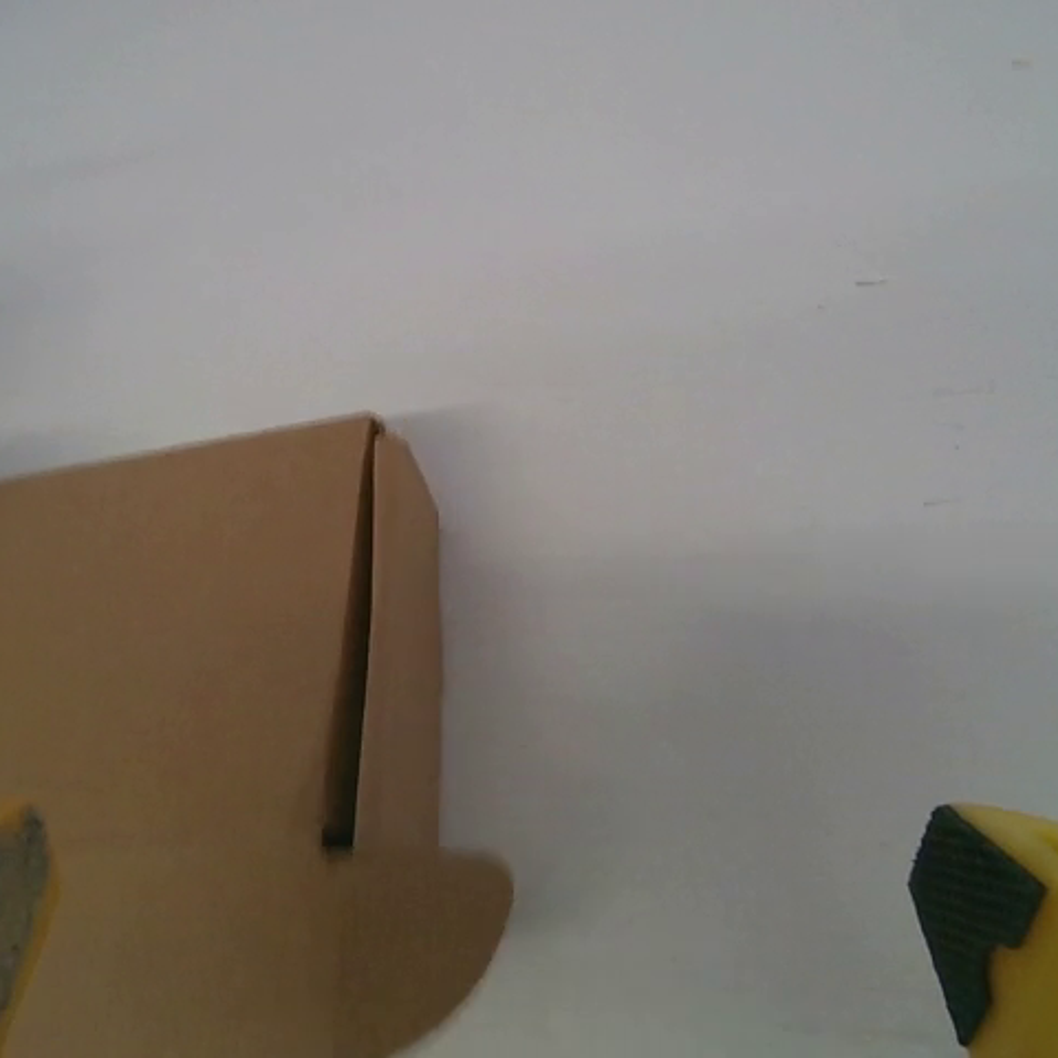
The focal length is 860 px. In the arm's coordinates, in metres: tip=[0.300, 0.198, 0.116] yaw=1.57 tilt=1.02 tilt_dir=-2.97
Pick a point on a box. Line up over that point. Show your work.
Box: pixel (146, 664)
Spot straight below the gripper: (625, 944)
Error right in the image ≈ -0.095 m
Error up in the image ≈ 0.056 m
Image right, in the arm's axes = (cos(yaw), sin(yaw)) = (cos(1.57), sin(1.57)) = (0.001, 1.000)
Image up, in the arm's axes = (-sin(yaw), cos(yaw)) = (-1.000, 0.001)
Move = error right × image right + error up × image up = -0.095 × (0.001, 1.000) + 0.056 × (-1.000, 0.001) = (-0.056, -0.095) m
Target = tip + move = (0.300, 0.198) + (-0.056, -0.095) = (0.244, 0.103) m
Distance to move = √((-0.056)² + (-0.095)²) = 0.110 m
Lined up before the move (within 0.02 m)? 0.110 ≥ 0.02, so no
